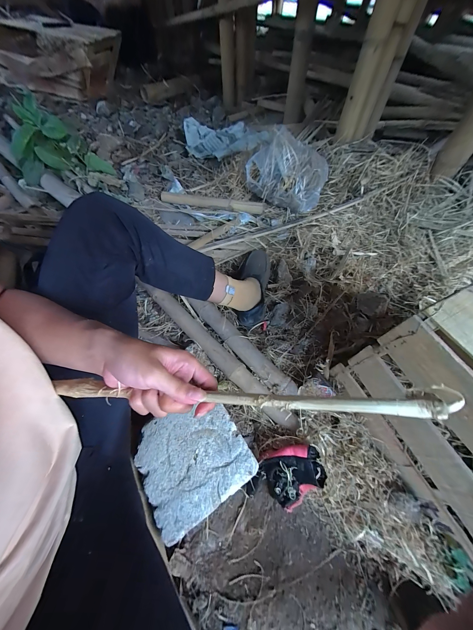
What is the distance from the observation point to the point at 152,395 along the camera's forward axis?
236mm

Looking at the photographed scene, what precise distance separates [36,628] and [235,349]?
1.573 feet

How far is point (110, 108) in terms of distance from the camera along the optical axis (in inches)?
54.37

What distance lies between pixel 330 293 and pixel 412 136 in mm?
1191

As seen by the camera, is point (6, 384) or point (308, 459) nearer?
point (6, 384)

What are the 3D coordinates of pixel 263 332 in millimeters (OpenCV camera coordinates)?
(82, 51, 677)

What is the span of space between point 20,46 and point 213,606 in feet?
10.38

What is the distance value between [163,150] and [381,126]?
46.91 inches

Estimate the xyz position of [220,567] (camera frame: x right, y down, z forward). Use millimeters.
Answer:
(-32, 476, 428)

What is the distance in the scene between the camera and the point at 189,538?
43.8cm

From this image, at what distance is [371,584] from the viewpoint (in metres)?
0.42

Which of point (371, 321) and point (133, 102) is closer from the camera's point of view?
point (371, 321)

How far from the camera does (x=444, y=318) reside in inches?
11.50

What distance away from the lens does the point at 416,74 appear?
106.0 cm

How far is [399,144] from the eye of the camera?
915 mm

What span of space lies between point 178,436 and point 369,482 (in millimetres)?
388

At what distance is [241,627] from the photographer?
39.2 centimetres

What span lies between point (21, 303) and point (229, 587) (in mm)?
601

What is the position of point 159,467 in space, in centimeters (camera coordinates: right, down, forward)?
(-14.4, 28.4, 41.6)

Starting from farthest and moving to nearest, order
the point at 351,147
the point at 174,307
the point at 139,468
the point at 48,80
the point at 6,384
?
the point at 48,80
the point at 351,147
the point at 174,307
the point at 139,468
the point at 6,384

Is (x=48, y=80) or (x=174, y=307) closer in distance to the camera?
(x=174, y=307)

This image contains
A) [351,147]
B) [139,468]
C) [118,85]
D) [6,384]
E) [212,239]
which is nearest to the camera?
[6,384]

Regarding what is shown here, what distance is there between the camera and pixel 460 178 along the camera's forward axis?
0.81 metres
